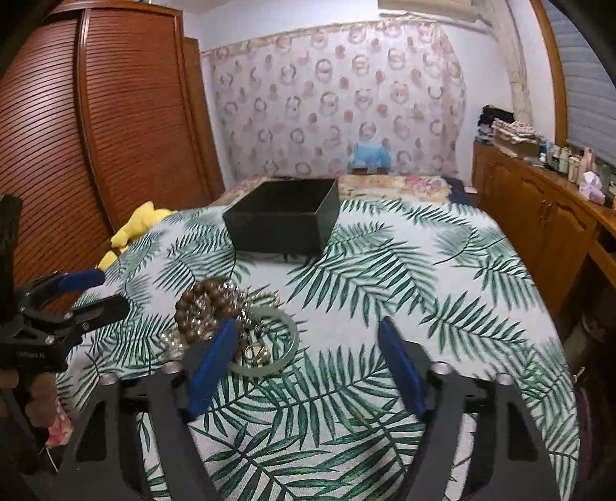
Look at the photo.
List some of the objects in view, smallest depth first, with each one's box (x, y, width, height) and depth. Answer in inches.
1. jade bangle: [228, 306, 71, 71]; 6.7 in
2. gold ring: [244, 342, 27, 23]; 6.9 in
3. black box: [223, 179, 117, 78]; 10.2 in
4. yellow plush toy: [98, 201, 77, 70]; 26.0 in
5. patterned curtain: [209, 19, 257, 162]; 61.6 in

